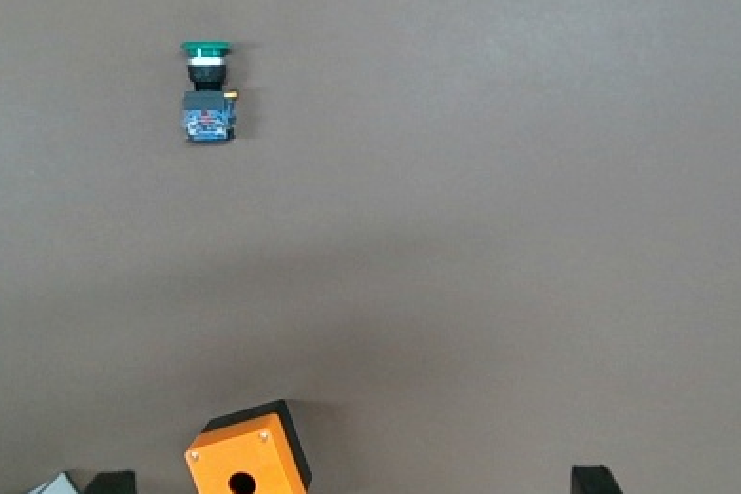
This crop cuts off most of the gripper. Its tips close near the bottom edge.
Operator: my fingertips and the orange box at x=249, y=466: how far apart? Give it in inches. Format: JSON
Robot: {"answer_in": 17.7}
